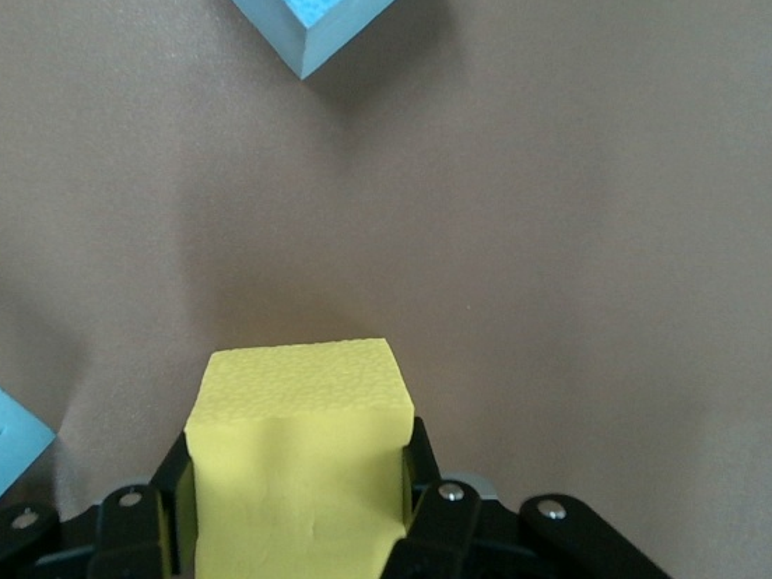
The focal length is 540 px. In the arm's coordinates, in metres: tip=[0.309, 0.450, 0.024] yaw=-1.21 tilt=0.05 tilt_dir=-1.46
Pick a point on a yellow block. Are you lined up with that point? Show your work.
Yellow block: pixel (299, 460)
Spot straight below the gripper: (304, 442)
Error right in the image ≈ -0.001 m
Error up in the image ≈ 0.012 m, ignoring height (the point only appears below the landing spot because of the viewpoint)
Image right, in the arm's axes = (cos(yaw), sin(yaw)) = (cos(-1.21), sin(-1.21)) = (0.353, -0.936)
Image up, in the arm's axes = (-sin(yaw), cos(yaw)) = (0.936, 0.353)
Move = error right × image right + error up × image up = -0.001 × (0.353, -0.936) + 0.012 × (0.936, 0.353) = (0.011, 0.005) m
Target = tip + move = (0.309, 0.450) + (0.011, 0.005) = (0.320, 0.455) m
Distance to move = √(0.011² + 0.005²) = 0.012 m
Lined up (within 0.02 m)? 0.012 < 0.02, so yes
